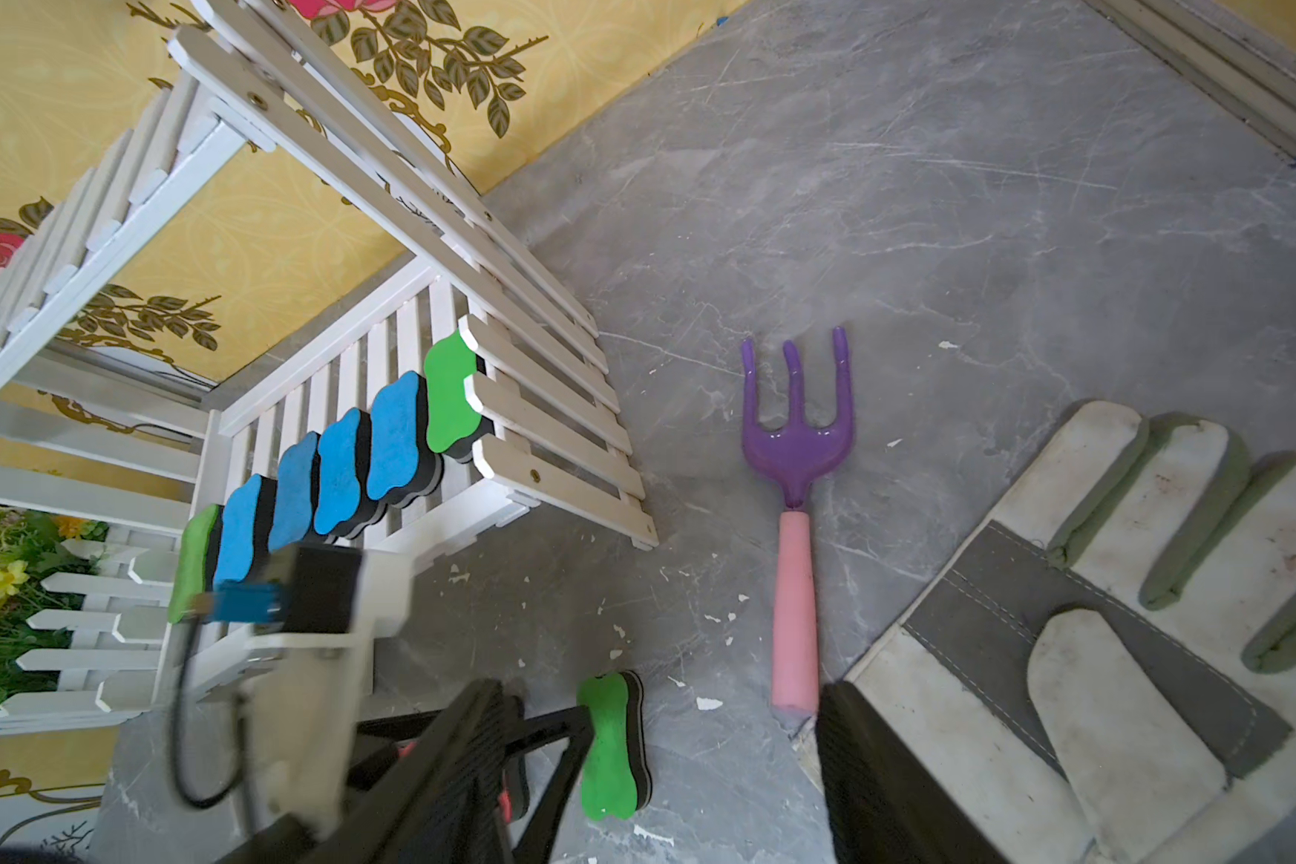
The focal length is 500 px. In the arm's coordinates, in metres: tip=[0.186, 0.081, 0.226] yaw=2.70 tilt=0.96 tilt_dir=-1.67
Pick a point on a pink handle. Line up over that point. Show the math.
Pink handle: pixel (796, 617)
Spot straight below the gripper: (829, 679)
Offset right in the picture: about -0.011 m
Offset up in the picture: about 0.029 m
Picture right, in the arm's axes = (cos(yaw), sin(yaw)) = (cos(2.70), sin(2.70)) = (-0.904, 0.427)
Picture up, in the arm's axes = (-sin(yaw), cos(yaw)) = (-0.427, -0.904)
Move = offset right * picture right + offset up * picture up = -0.011 * (-0.904, 0.427) + 0.029 * (-0.427, -0.904) = (-0.002, -0.031) m
Target = tip + move = (0.186, 0.081) + (-0.002, -0.031) = (0.184, 0.050) m
Length of the move = sqrt((-0.002)^2 + (-0.031)^2) = 0.031 m
Lined up before the move (within 0.02 m)? 0.031 >= 0.02, so no
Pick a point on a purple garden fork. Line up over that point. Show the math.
Purple garden fork: pixel (796, 453)
Spot straight below the gripper: (829, 679)
Offset right in the picture: about -0.004 m
Offset up in the picture: about 0.122 m
Picture right, in the arm's axes = (cos(yaw), sin(yaw)) = (cos(2.70), sin(2.70)) = (-0.904, 0.427)
Picture up, in the arm's axes = (-sin(yaw), cos(yaw)) = (-0.427, -0.904)
Move = offset right * picture right + offset up * picture up = -0.004 * (-0.904, 0.427) + 0.122 * (-0.427, -0.904) = (-0.048, -0.112) m
Target = tip + move = (0.186, 0.081) + (-0.048, -0.112) = (0.138, -0.031) m
Length of the move = sqrt((-0.048)^2 + (-0.112)^2) = 0.122 m
Lined up before the move (within 0.02 m)? 0.122 >= 0.02, so no
